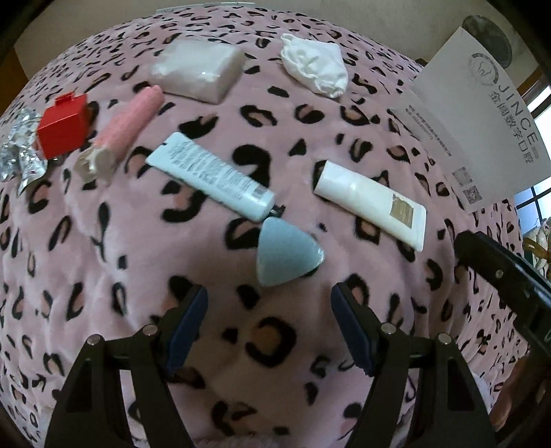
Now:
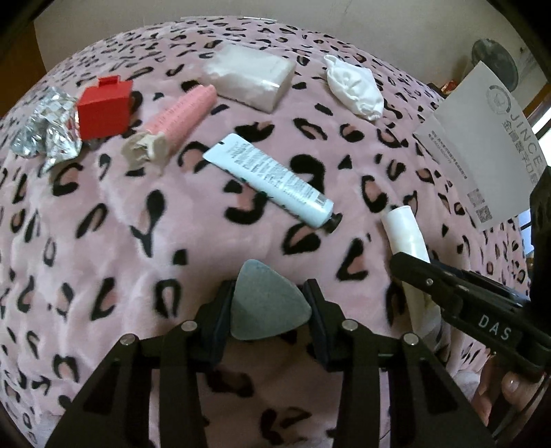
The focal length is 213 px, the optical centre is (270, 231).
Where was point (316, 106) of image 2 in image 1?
[269, 89]
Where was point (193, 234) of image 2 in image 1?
[134, 240]
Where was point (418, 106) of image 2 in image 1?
[398, 80]
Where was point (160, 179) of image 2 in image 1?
[108, 188]
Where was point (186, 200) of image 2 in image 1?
[129, 207]
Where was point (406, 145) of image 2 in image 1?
[377, 122]
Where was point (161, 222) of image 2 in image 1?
[108, 231]
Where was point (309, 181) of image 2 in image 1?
[251, 173]
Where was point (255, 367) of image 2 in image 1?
[199, 361]
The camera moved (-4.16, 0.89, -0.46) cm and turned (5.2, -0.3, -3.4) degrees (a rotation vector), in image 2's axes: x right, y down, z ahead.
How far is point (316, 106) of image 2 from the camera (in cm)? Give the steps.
In image 1: (269, 89)
Lens distortion: too large to triangulate
Depth by eye ≈ 20.1 cm
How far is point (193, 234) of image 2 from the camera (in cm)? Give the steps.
In image 1: (134, 240)
Lens distortion: too large to triangulate
Depth by eye ≈ 12.3 cm
